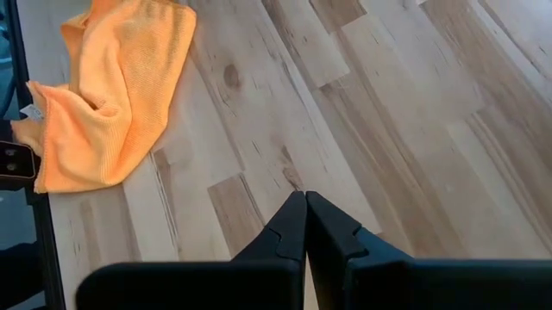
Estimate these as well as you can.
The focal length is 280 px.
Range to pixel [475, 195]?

22.5 centimetres

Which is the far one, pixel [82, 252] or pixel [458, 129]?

pixel [82, 252]

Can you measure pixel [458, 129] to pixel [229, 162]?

20.9 centimetres

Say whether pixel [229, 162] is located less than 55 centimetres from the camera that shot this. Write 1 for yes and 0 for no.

1

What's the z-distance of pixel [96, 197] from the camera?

30.4 centimetres

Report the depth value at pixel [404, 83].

25.9 centimetres

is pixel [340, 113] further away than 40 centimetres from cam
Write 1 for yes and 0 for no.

0

